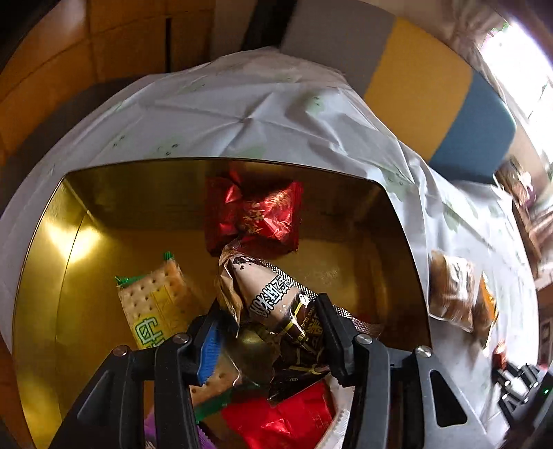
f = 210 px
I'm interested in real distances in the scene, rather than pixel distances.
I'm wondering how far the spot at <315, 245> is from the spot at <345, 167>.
4.4in or so.

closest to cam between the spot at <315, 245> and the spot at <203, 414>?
the spot at <203, 414>

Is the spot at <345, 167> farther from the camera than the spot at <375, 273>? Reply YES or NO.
YES.

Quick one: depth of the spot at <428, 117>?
21.7in from the camera.

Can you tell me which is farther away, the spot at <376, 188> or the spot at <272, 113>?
It would be the spot at <272, 113>.

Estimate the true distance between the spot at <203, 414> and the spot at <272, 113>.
Estimated: 12.6in.

